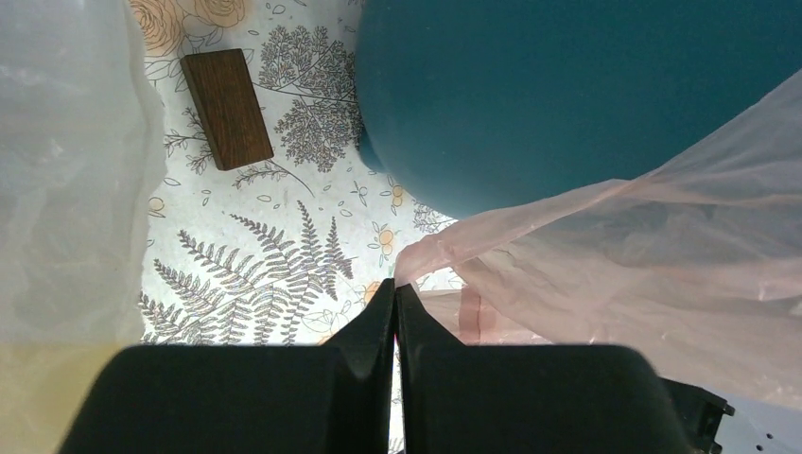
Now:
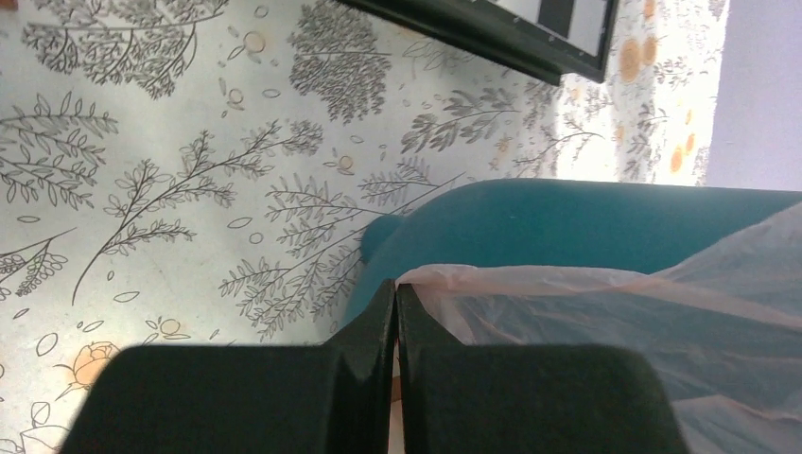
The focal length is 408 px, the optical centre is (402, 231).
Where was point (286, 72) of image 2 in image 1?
out of view
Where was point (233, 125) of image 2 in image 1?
out of view
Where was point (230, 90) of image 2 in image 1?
out of view
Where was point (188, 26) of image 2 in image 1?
out of view
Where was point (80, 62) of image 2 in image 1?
out of view
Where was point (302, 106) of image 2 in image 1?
out of view
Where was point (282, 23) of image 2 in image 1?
out of view
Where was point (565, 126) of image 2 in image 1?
out of view
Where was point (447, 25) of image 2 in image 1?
out of view
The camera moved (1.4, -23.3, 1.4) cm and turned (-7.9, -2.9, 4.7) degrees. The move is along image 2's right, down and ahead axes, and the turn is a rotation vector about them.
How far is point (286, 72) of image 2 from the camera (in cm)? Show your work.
Same point in image 1: out of view, so can't triangulate
Depth ≈ 19.3 cm
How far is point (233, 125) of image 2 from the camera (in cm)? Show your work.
Same point in image 1: out of view, so can't triangulate
Depth ≈ 18.4 cm
